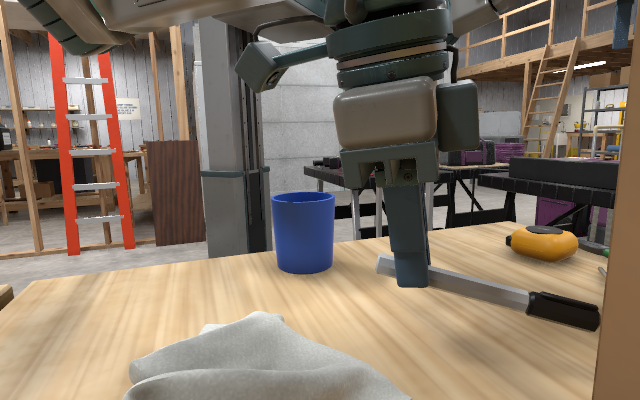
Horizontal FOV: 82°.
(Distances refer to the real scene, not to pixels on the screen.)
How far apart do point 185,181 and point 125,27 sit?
336.8 centimetres

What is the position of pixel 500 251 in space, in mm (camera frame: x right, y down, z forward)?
(279, 80, 572)

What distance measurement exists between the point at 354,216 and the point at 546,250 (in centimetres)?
159.9

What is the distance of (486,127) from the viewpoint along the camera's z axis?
654.7 cm

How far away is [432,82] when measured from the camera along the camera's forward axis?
0.185 meters

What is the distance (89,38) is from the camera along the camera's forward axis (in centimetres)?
36.8

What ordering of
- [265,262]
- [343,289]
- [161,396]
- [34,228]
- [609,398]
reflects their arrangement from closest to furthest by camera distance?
1. [609,398]
2. [161,396]
3. [343,289]
4. [265,262]
5. [34,228]

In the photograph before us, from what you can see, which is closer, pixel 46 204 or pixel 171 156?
pixel 171 156

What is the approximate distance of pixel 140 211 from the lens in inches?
204.58

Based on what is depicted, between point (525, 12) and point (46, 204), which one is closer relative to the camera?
point (46, 204)

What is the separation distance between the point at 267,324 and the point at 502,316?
0.235 metres

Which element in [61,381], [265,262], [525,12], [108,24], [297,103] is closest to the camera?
[61,381]

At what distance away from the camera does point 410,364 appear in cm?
29.9

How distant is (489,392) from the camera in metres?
0.265

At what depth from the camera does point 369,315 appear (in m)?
0.382

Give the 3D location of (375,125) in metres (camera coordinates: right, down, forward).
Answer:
(0.026, -0.035, 0.175)

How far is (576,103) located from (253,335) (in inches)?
520.16

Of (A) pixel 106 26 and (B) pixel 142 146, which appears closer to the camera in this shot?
(A) pixel 106 26

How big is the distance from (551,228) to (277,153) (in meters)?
5.627

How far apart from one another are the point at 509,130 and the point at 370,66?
7.079 m

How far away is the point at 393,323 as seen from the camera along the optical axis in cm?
36.4

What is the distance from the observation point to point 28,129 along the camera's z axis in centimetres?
810.3

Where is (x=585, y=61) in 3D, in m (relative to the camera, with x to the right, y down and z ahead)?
(6.383, -3.330, 8.889)
